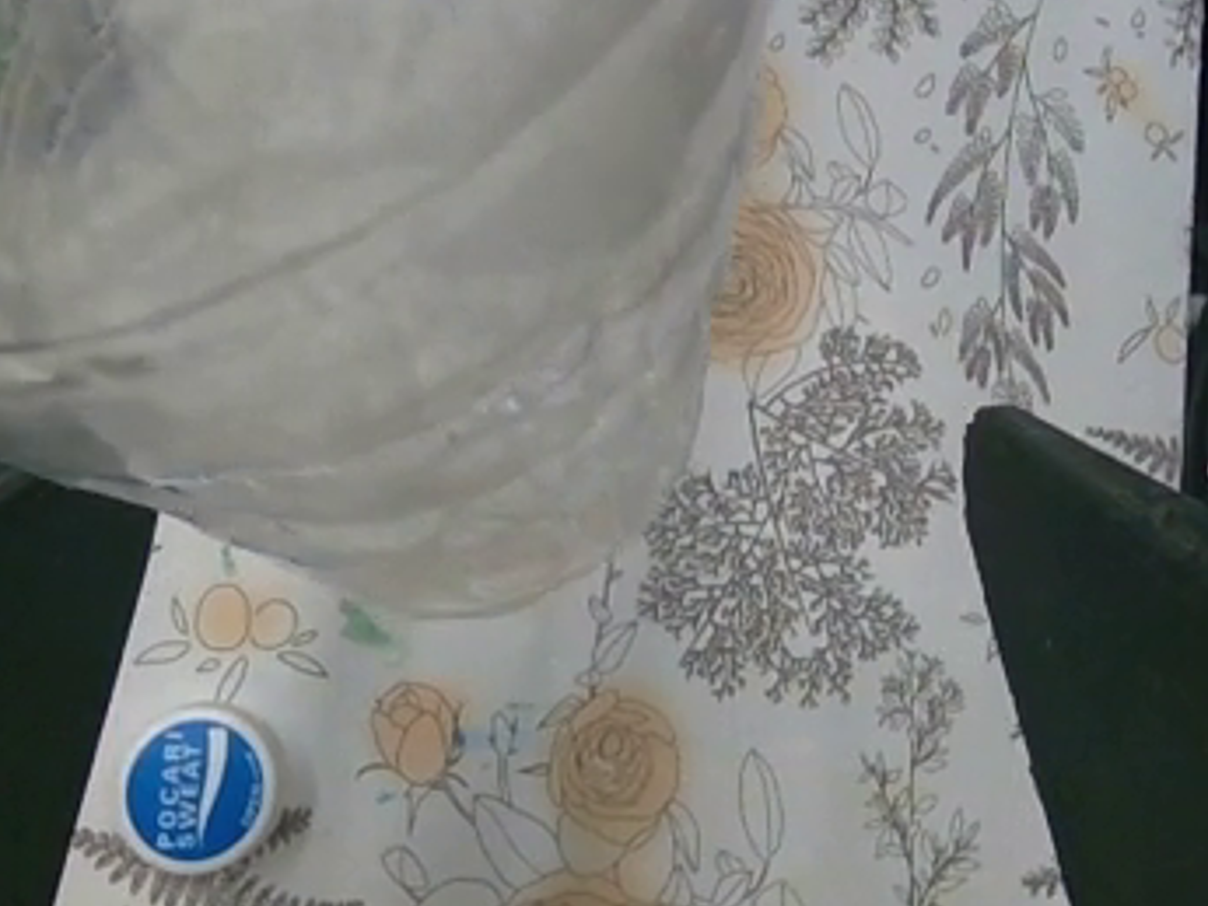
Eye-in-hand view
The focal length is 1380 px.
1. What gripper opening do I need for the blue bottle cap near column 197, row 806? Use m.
Something like 0.027 m.
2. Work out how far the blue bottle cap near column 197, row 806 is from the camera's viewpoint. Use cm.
24.6 cm or so.
